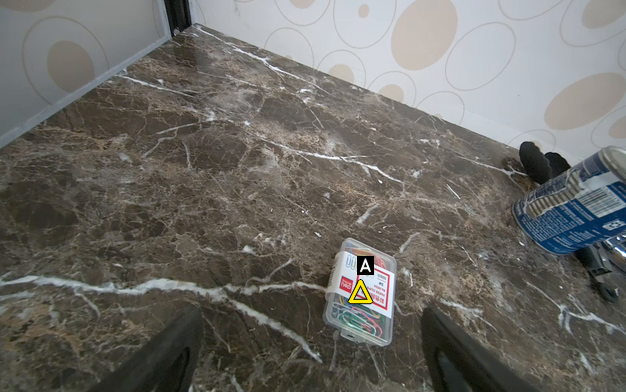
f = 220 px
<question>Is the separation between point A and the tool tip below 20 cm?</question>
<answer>Yes.</answer>
